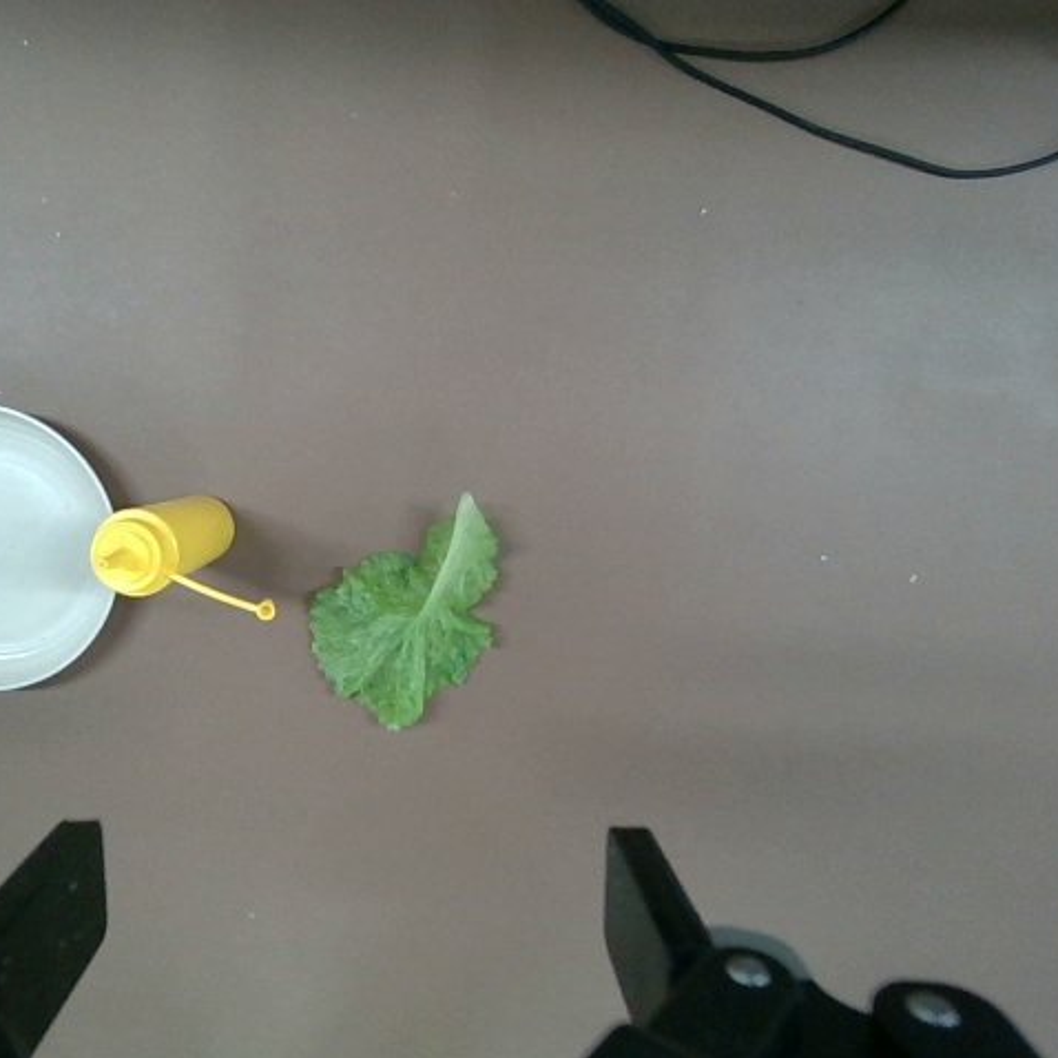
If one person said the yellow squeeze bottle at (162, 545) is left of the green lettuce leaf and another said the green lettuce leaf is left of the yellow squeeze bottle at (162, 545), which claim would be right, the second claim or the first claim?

The first claim.

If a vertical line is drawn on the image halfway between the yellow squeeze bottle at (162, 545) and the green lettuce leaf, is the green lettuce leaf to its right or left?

Right.

